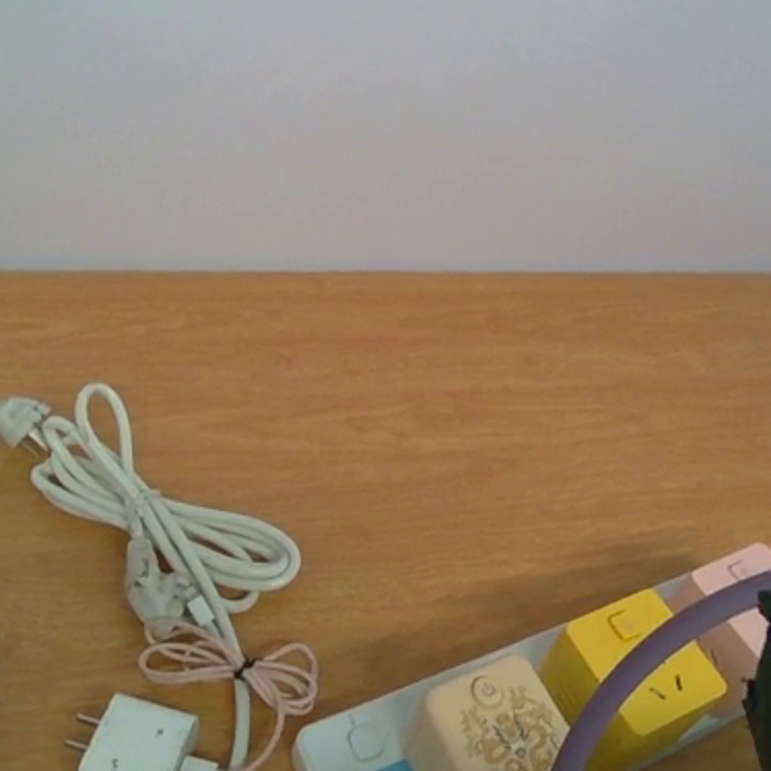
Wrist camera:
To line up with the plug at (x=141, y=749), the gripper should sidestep left.
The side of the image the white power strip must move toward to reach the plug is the left.
